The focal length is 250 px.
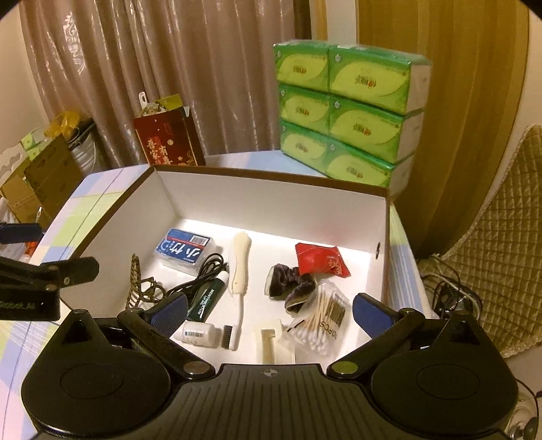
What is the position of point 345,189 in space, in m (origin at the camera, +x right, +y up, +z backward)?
(0.086, 0.049, -0.276)

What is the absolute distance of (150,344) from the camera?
6.4cm

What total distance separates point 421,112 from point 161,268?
18.56 inches

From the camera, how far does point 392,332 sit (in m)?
0.07

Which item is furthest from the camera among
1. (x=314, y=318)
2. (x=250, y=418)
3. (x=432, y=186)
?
(x=432, y=186)

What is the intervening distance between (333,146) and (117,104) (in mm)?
1354

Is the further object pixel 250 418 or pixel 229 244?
pixel 229 244

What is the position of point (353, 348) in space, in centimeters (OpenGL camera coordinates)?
(9.4, -13.1, -25.1)

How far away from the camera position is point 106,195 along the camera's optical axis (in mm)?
508

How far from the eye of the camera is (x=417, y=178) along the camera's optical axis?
1.971ft

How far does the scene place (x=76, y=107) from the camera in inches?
44.78

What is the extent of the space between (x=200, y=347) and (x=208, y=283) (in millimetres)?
86

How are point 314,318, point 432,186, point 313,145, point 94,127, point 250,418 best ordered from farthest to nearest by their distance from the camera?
point 94,127, point 432,186, point 313,145, point 314,318, point 250,418

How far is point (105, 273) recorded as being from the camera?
0.29 metres

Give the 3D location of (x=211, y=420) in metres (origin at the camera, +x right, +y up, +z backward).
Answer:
(-0.012, -0.037, -0.039)

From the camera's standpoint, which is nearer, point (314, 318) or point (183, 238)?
point (314, 318)

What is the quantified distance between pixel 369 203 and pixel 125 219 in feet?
1.06

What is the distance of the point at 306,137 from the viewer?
455mm

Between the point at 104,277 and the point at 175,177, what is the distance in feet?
0.60

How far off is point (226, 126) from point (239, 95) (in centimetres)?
20.3

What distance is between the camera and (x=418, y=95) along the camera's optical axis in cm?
27.7

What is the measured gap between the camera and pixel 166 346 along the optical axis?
64 millimetres

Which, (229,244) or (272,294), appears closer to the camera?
(272,294)
